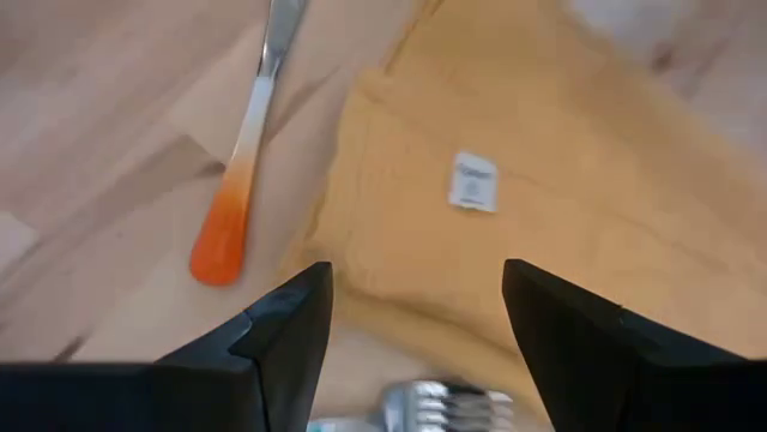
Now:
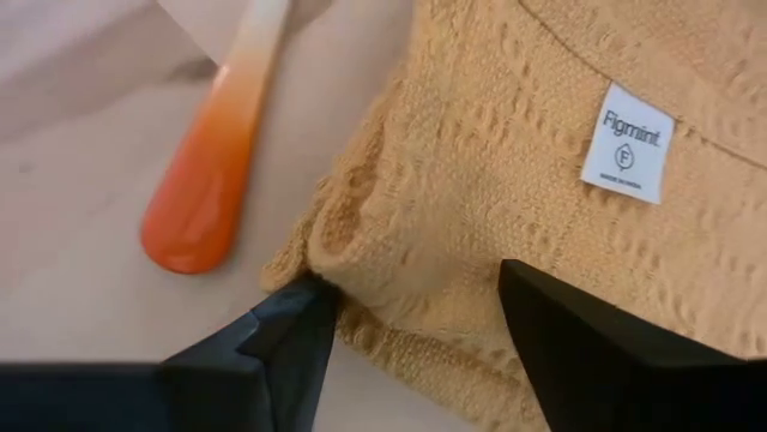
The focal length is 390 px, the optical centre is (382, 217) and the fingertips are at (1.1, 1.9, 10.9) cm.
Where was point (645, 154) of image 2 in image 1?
[484, 185]
